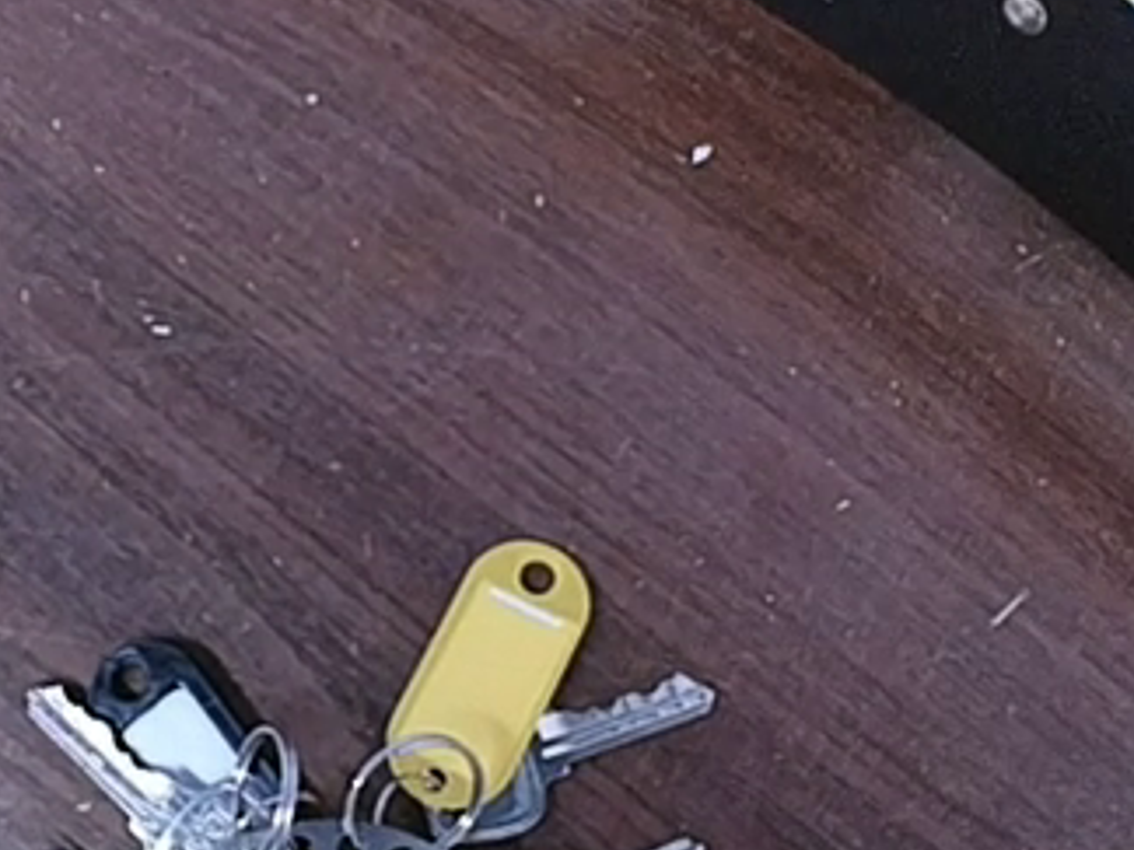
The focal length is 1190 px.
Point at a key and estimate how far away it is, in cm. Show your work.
Pixel: (575, 736)
Endpoints: (484, 808), (682, 676)
Size in the image = √((682 - 484)² + (808 - 676)²) = 238 px
Physical size ≈ 4.1 cm
Distance from the camera = focal length · physical size / size in the image = 1190 · 4.1 / 238 = 20.5 cm
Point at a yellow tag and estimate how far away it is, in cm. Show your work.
Pixel: (505, 641)
Endpoints: (424, 804), (552, 547)
Size in the image = √((552 - 424)² + (804 - 547)²) = 287 px
Physical size ≈ 4.9 cm
Distance from the camera = focal length · physical size / size in the image = 1190 · 4.9 / 287 = 20.3 cm
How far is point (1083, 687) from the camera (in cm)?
20.1
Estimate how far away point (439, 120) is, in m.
0.226
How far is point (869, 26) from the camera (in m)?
0.196
